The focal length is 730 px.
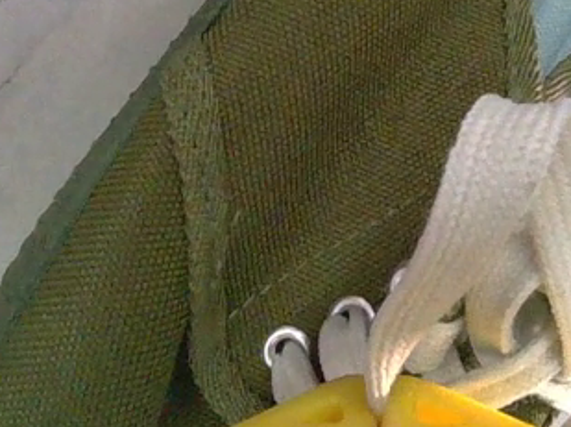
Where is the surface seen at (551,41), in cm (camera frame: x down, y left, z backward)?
(-3.8, -5.9, -15.3)

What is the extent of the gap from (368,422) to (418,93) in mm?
71

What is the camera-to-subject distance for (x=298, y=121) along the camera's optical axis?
12.5cm

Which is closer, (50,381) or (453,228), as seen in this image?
(453,228)

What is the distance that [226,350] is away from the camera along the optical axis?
4.98 inches

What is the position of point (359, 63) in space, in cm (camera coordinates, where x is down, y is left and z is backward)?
(-2.7, -1.3, -12.7)

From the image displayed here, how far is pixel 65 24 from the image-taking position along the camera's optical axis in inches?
5.21

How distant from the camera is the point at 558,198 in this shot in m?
0.08

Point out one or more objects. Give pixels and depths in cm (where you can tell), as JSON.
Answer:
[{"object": "flat cream-white lace", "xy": [505, 206]}, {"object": "shoe", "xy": [331, 52], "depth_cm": 12.4}]

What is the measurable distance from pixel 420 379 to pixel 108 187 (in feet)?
0.19

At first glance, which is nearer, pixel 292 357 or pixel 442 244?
pixel 442 244

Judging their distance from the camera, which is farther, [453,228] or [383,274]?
[383,274]

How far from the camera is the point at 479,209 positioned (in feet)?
0.24

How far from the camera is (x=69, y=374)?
0.378ft

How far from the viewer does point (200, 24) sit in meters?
0.12

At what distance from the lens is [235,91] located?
120 millimetres

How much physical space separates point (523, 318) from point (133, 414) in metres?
0.06
